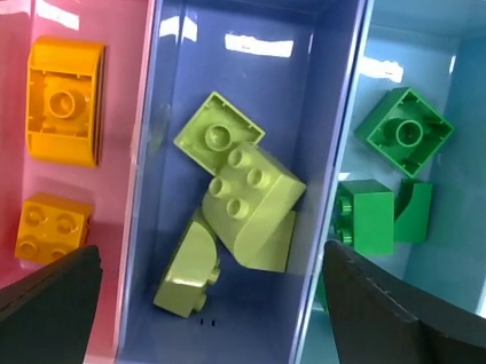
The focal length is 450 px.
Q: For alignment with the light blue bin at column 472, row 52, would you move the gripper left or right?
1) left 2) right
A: 2) right
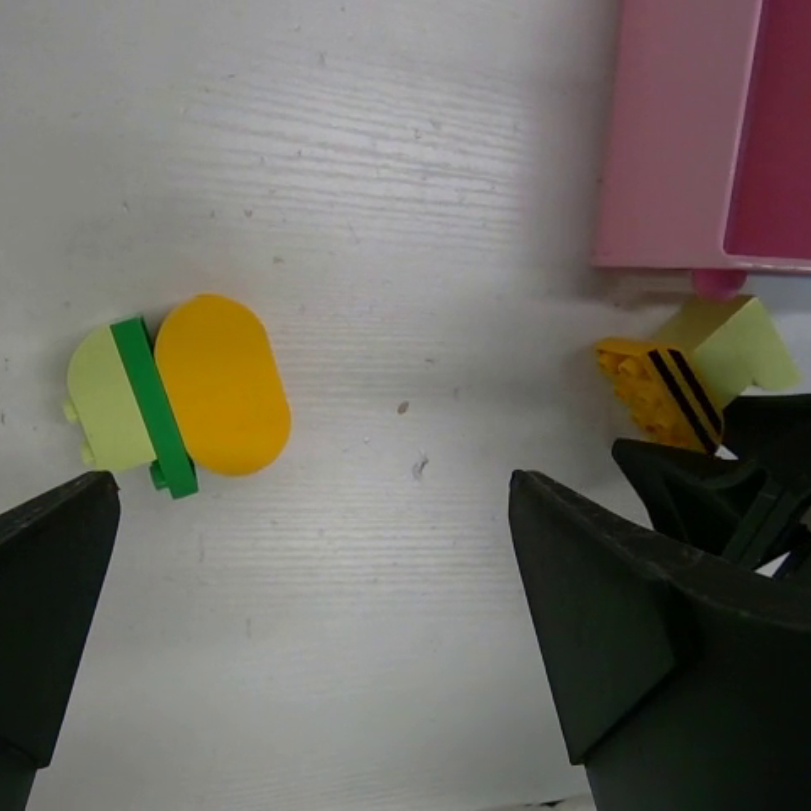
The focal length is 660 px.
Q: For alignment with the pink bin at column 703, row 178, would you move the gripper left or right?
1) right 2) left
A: 1) right
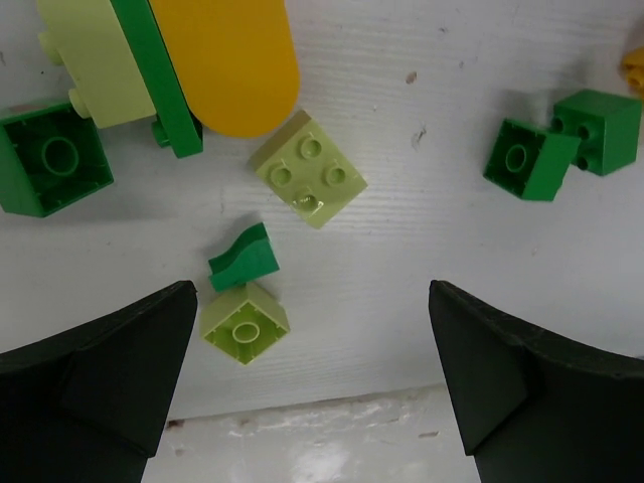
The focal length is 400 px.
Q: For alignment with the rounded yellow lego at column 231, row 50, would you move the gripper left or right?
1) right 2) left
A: 2) left
